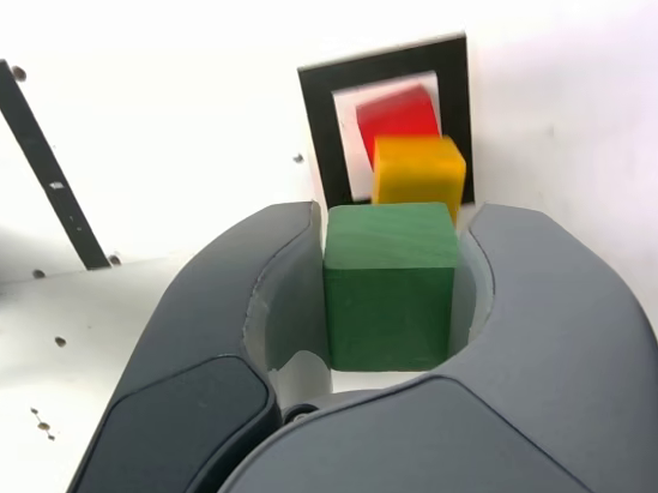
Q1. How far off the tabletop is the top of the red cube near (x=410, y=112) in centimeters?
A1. 4.3 centimetres

